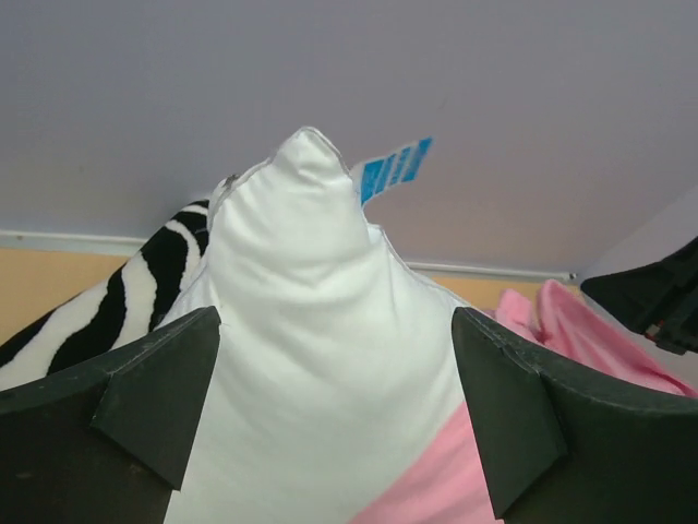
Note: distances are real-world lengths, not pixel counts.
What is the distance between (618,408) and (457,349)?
86 millimetres

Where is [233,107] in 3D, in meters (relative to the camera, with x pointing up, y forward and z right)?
(0.190, 0.502, -0.140)

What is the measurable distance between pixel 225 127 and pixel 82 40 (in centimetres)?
16.1

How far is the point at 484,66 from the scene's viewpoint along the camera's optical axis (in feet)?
1.64

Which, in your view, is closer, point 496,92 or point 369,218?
point 496,92

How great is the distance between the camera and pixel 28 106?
46.6 centimetres

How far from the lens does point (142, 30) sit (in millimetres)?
417

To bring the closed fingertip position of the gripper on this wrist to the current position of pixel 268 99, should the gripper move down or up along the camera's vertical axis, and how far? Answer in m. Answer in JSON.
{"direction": "up", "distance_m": 0.214}

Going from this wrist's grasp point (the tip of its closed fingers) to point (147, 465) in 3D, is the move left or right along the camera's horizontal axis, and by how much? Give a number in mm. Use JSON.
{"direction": "left", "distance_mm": 42}

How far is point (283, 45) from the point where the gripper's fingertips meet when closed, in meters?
0.40

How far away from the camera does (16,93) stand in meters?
0.45

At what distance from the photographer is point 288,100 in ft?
1.66

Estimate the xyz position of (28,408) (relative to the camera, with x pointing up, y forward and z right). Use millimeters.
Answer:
(-22, 65, -50)

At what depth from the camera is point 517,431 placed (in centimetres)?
9.4

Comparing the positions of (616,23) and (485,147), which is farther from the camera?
(485,147)

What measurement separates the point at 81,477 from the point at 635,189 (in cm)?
86.3

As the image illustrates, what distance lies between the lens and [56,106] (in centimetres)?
47.1

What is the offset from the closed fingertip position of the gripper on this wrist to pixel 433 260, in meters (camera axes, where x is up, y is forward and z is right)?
(0.031, 0.679, 0.164)

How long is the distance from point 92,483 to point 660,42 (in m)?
0.67

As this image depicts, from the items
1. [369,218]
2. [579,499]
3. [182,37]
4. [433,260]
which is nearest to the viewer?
[579,499]

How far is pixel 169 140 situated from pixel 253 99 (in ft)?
0.40

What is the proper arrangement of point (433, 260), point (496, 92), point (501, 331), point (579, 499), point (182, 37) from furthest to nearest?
point (433, 260), point (496, 92), point (182, 37), point (501, 331), point (579, 499)

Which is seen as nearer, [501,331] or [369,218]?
[501,331]

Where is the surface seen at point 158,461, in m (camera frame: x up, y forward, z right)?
(-0.047, 0.104, -0.048)

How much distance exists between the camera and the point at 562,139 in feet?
2.00

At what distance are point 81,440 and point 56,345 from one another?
0.41 metres

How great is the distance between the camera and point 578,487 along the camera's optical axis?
0.07 metres
